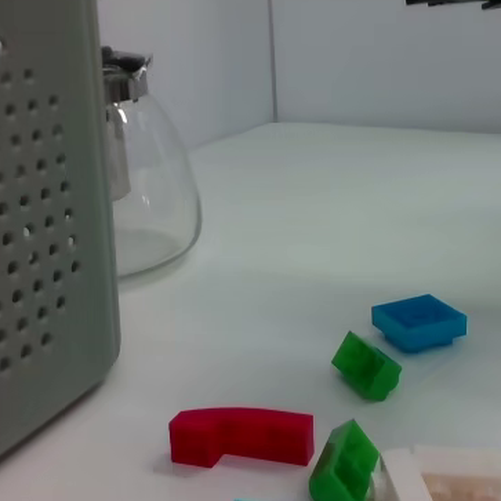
Along its longest axis, the dark red block near 272,436 measures 5 cm.
